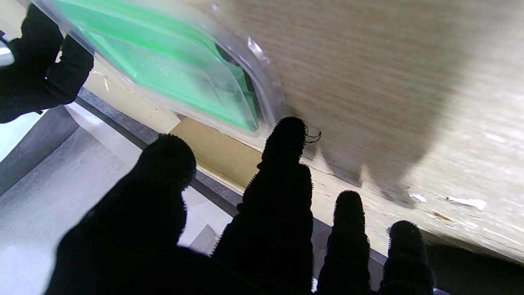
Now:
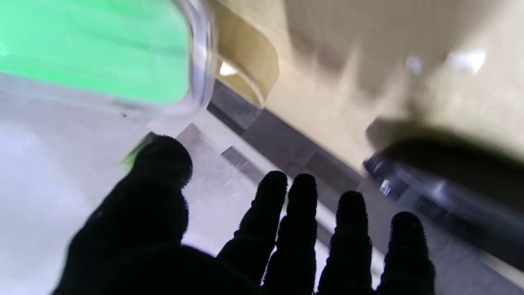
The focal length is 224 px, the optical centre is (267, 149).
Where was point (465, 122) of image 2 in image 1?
[485, 242]
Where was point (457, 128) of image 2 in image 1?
[479, 245]
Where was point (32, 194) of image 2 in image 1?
out of view
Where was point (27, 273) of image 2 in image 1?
out of view
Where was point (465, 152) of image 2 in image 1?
[497, 263]
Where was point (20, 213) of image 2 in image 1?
out of view
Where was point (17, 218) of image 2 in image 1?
out of view
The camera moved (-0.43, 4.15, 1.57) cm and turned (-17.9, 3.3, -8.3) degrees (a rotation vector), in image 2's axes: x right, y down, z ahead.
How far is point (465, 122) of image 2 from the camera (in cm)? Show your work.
In image 1: (485, 242)
Lens distortion: small
Without the rotation = (485, 242) rotated by (17.9, -3.3, 8.3) degrees = (435, 190)
Disparity in y = 190 − 122 = 68 px
Pixels from centre = 190 − 149 = 41 px
Depth = (focal length × move down − pixels from centre × move ahead) ÷ disparity = (224 × 4.15 − 41 × 1.57) ÷ 68 = (929.6 − 64.37) ÷ 68 = 865.23 ÷ 68 = 12.7 cm
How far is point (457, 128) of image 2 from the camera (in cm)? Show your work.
In image 1: (479, 245)
Lens distortion: small
Without the rotation = (479, 245) rotated by (17.9, -3.3, 8.3) degrees = (429, 192)
Disparity in y = 192 − 128 = 64 px
Pixels from centre = 192 − 149 = 43 px
Depth = (focal length × move down − pixels from centre × move ahead) ÷ disparity = (224 × 4.15 − 43 × 1.57) ÷ 64 = (929.6 − 67.51) ÷ 64 = 862.09 ÷ 64 = 13.5 cm
